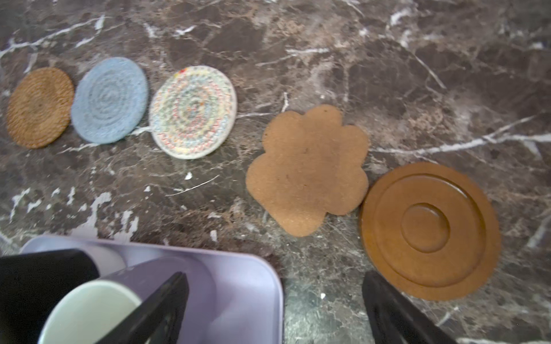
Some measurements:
<question>how do i move the hand so it points straight at the grey-blue coaster at (x=108, y=109), left/right and up/down
In centimeters, please. Answer in JSON. Positive means right and down.</question>
<answer>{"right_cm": -20.3, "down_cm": -4.5}</answer>
<question>How far must the jaws travel forward to reach the level of the brown wooden coaster at (x=429, y=225)? In centimeters, please. Answer in JSON.</question>
<answer>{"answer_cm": 7.3}</answer>
<question>Is the gripper more to the left than the brown wooden coaster at (x=429, y=225) is? Answer in JSON.</question>
<answer>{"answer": true}</answer>
<question>Along the gripper's axis, how far is the grey-blue coaster at (x=108, y=109) ahead of the jaws? In centimeters, please. Answer in JSON.</question>
<answer>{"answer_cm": 18.8}</answer>
